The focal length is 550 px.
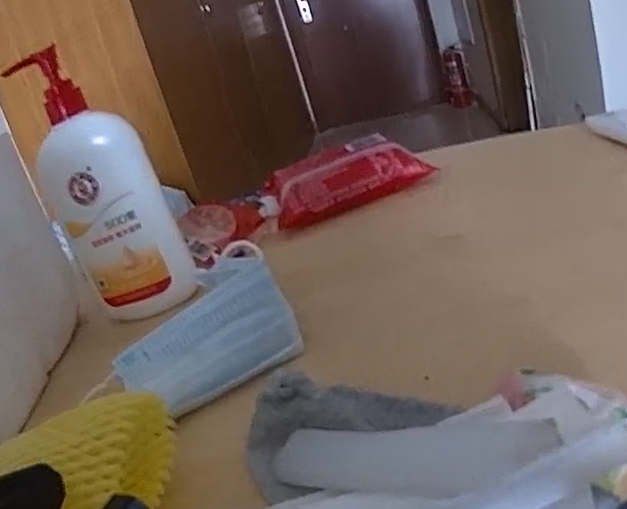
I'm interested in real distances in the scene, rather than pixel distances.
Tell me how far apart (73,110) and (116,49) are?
1439 millimetres

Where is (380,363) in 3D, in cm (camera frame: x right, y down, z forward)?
(3.0, 4.9, 24.5)

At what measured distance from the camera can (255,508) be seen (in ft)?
0.621

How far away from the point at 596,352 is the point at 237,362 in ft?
0.541

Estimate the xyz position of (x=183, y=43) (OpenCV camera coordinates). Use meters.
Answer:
(-0.489, -0.787, 1.879)

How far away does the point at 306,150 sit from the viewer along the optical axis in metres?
3.577

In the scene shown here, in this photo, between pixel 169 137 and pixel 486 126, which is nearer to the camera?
pixel 169 137

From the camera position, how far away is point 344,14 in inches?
148.25

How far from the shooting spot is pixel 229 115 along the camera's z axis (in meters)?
2.233

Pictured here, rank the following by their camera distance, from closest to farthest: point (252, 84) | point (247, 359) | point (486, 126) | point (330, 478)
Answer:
1. point (330, 478)
2. point (247, 359)
3. point (252, 84)
4. point (486, 126)

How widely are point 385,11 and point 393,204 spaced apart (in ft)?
12.386

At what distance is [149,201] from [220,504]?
8.25 inches

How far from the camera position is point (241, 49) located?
2591 millimetres

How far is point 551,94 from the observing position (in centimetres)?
191.0

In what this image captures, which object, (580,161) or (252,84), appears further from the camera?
(252,84)

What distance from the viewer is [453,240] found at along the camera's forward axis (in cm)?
33.1

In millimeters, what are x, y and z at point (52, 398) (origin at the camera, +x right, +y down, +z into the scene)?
(-173, 86, 320)

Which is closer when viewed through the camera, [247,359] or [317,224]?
[247,359]

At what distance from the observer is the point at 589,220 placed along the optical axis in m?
0.305

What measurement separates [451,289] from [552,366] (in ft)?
0.274

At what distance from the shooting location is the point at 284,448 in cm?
19.8

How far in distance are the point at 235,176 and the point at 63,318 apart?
1.805 metres

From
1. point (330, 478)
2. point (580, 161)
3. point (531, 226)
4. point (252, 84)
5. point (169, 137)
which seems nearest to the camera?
point (330, 478)
